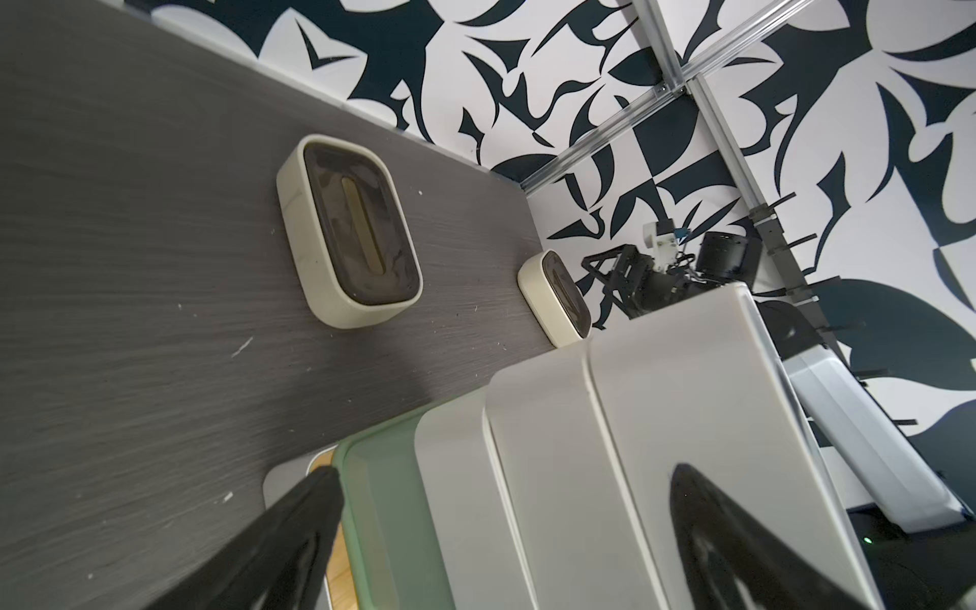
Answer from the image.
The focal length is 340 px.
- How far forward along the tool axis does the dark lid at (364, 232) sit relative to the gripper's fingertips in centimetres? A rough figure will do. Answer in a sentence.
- That'd be 31 cm.
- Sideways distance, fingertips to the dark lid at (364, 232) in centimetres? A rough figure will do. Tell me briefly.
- About 15 cm to the left.
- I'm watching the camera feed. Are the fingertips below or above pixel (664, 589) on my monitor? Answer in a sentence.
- In the image, the fingertips are above pixel (664, 589).
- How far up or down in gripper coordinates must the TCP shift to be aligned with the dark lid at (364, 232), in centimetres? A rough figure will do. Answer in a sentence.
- Shift 3 cm down.
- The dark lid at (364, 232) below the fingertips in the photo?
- No.
